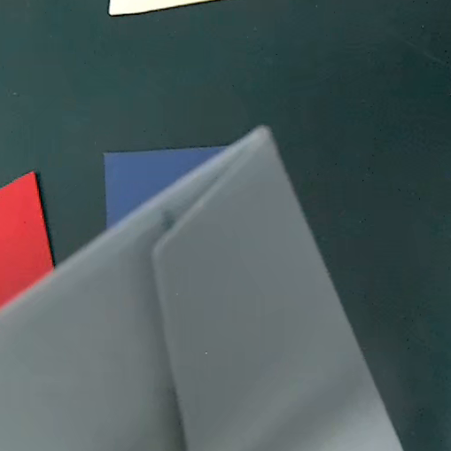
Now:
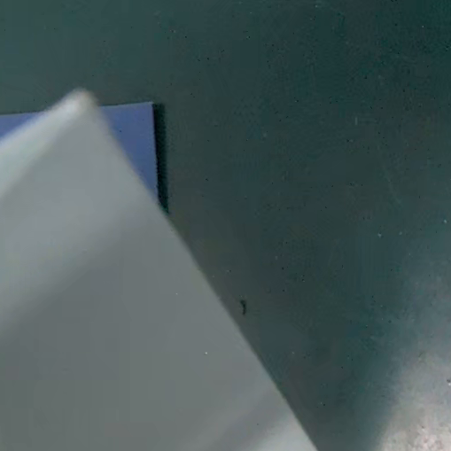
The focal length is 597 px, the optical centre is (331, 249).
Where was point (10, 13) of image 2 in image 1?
[136, 62]
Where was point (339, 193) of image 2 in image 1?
[437, 232]
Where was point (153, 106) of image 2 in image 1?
hidden
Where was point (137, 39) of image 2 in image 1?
[250, 85]
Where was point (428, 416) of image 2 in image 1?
out of view
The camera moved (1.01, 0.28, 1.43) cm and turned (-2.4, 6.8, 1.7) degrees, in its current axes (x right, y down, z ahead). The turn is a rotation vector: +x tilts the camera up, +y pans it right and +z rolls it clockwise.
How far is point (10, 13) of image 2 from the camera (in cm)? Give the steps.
Match in image 1: (136, 62)
Lens distortion: small, but non-square pixels can throw off triangulation
Depth by eye ≈ 28.3 cm
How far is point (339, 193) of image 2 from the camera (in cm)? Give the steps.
Match in image 1: (437, 232)
Lens distortion: small
With the camera's turn undone = (437, 232) rotated by (2.4, -6.8, -1.7) degrees = (364, 205)
Parallax in x = 364 − 339 = 25 px
Pixels from centre = 364 − 331 = 33 px
Depth = (focal length × move right − pixels from centre × move ahead) / parallax = (597 × 1.01 − 33 × 1.43) / 25 = (602.97 − 47.19) / 25 = 555.78 / 25 = 22.2 cm
